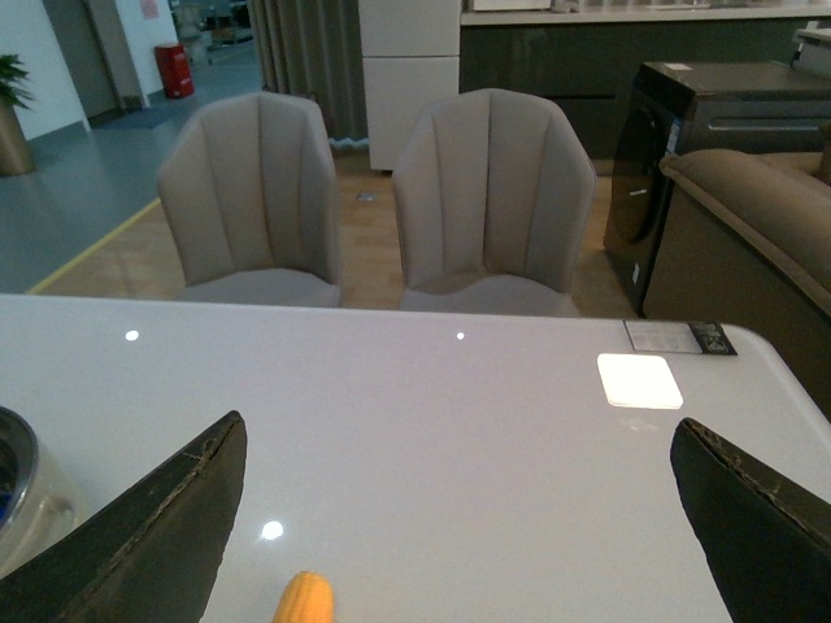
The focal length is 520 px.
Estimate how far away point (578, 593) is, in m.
0.430
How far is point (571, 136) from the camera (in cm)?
107.5
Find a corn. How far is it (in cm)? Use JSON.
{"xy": [307, 602], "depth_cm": 37.1}
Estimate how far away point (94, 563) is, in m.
0.063
